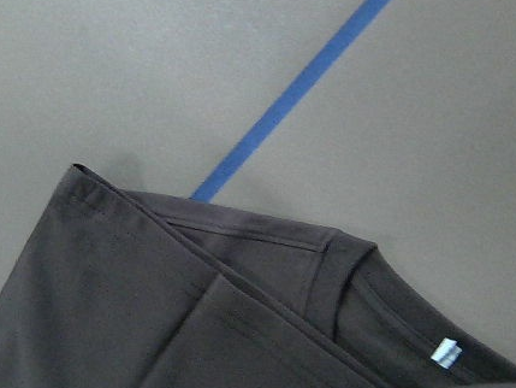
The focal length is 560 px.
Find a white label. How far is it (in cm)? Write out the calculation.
Pixel: (445, 353)
Endpoints: (438, 364), (456, 341)
Span in pixels = √((456 − 438)² + (364 − 341)²) = 29 px
Real span ≈ 1.5 cm
Depth = focal length × real span ÷ span in pixels = 560 × 1.5 ÷ 29 = 29.0 cm
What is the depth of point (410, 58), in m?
0.29
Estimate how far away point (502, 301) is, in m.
0.28
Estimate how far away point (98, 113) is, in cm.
32.5
